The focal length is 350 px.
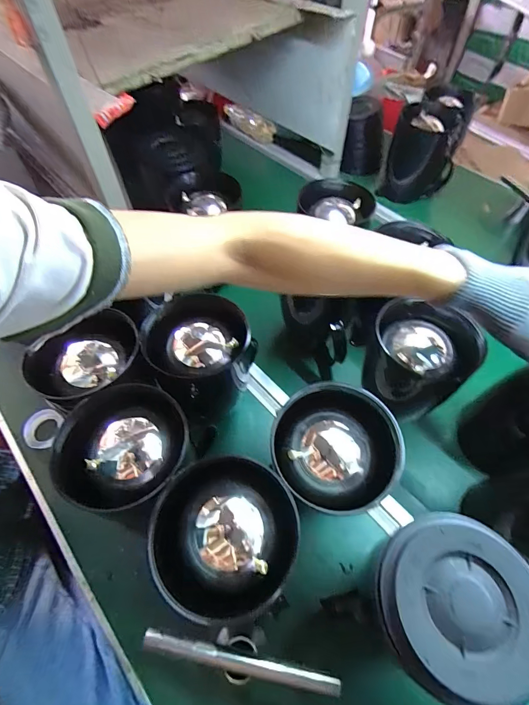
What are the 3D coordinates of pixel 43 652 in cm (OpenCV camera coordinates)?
(-23.4, 31.7, 36.5)

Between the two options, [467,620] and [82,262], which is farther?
[467,620]

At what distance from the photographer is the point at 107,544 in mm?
460

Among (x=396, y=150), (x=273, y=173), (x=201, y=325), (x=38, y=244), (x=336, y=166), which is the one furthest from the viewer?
(x=273, y=173)

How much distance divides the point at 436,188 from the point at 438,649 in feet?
3.232

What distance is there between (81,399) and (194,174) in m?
0.431

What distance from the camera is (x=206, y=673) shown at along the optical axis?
0.405 meters

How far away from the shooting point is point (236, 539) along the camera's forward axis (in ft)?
1.018

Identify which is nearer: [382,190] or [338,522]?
[338,522]

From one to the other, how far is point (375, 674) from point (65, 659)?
348 millimetres

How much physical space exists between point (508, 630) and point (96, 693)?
1.312ft

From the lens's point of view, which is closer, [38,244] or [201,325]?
[38,244]

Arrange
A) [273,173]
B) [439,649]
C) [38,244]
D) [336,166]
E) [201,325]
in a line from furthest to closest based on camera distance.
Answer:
1. [273,173]
2. [336,166]
3. [201,325]
4. [439,649]
5. [38,244]

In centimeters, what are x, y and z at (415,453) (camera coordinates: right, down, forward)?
(22.0, 14.7, 50.0)

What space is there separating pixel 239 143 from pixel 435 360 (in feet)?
2.914

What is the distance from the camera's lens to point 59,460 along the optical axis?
1.176 feet

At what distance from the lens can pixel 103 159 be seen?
1.687 ft

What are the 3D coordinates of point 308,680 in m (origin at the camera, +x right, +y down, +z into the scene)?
(0.044, 0.325, 0.338)

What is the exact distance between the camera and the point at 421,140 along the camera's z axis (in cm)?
75.9

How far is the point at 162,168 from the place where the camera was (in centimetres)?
60.8

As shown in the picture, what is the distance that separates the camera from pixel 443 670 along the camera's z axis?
238mm

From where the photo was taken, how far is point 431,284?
295mm

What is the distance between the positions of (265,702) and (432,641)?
10.81 inches
